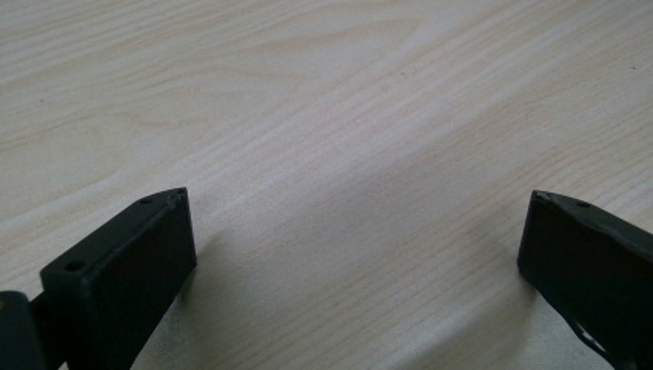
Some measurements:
Measured point to point, the surface at (179,275) and the surface at (342,28) are 11.5 cm apart.
The estimated distance from the surface at (305,208) to the surface at (219,324) is 4.1 cm.
The range from the camera to the surface at (179,275) is 7.8 cm.
